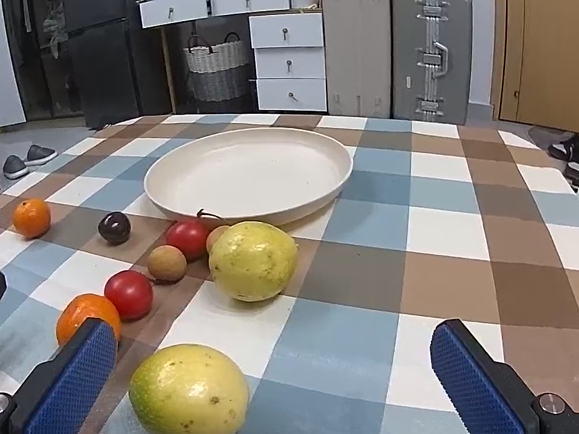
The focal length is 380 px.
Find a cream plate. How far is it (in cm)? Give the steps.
Pixel: (274, 176)
Opposite edges: (150, 167), (345, 180)
Apparent size = sqrt((345 - 150)^2 + (180 - 167)^2) = 195 px
True size: about 20.6 cm
Distance = focal length * true size / apparent size = 380 * 20.6 / 195 = 40.1 cm
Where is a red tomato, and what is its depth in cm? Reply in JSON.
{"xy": [129, 291], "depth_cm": 23.5}
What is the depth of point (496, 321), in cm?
22.3
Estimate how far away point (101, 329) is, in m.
0.097
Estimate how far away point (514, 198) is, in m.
0.361
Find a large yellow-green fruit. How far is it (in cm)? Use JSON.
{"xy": [188, 395], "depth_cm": 14.5}
